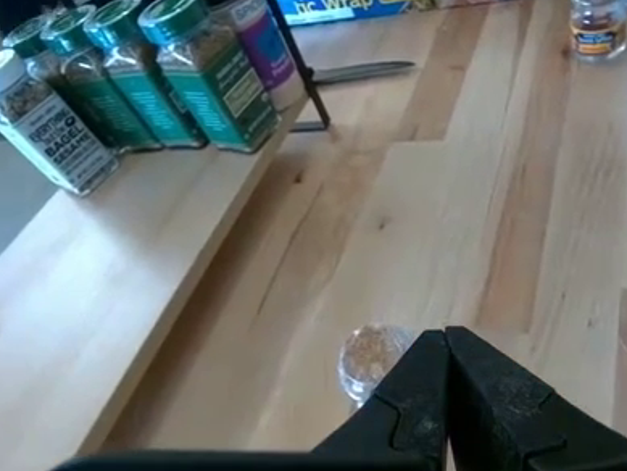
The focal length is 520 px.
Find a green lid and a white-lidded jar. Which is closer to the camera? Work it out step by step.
Green lid: pixel (173, 15), depth ≈ 31.2 cm
White-lidded jar: pixel (26, 112), depth ≈ 36.8 cm
Comparison: 31.2 < 36.8
Closer: green lid
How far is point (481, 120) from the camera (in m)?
0.403
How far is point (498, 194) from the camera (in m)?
0.349
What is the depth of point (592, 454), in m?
0.058
